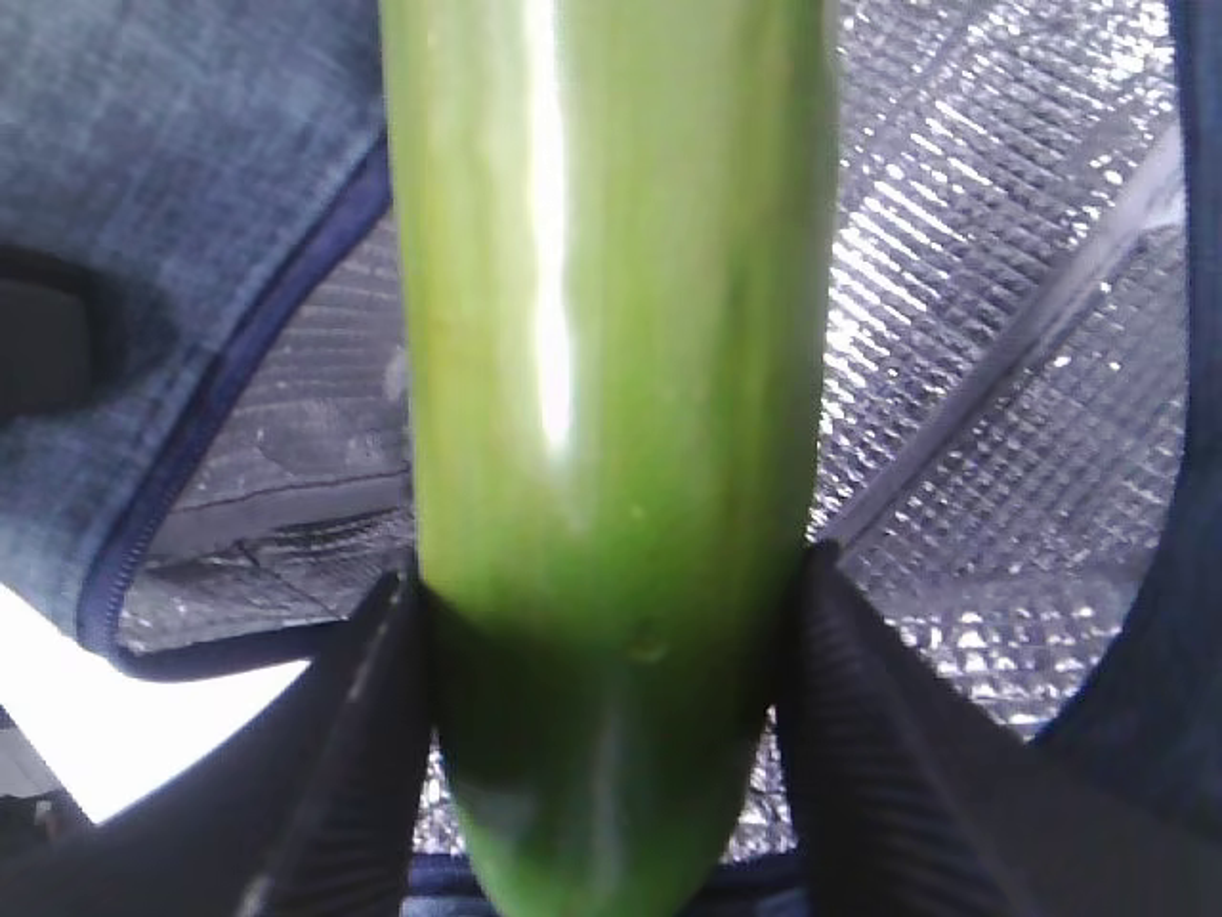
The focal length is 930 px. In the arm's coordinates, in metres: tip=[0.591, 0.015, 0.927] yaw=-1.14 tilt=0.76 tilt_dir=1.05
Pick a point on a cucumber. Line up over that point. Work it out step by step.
Cucumber: pixel (594, 287)
Spot straight below the gripper: (606, 620)
Offset right in the picture ~ 0.018 m
Offset up in the picture ~ 0.031 m
Picture right, in the arm's axes = (cos(yaw), sin(yaw)) = (cos(-1.14), sin(-1.14)) = (0.418, -0.909)
Picture up, in the arm's axes = (-sin(yaw), cos(yaw)) = (0.909, 0.418)
Move = offset right * picture right + offset up * picture up = 0.018 * (0.418, -0.909) + 0.031 * (0.909, 0.418) = (0.036, -0.003) m
Goal = tip + move = (0.591, 0.015) + (0.036, -0.003) = (0.627, 0.012) m
Distance to move = sqrt(0.036**2 + (-0.003)**2) = 0.036 m
Lined up before the move (within 0.02 m)? 0.036 >= 0.02, so no
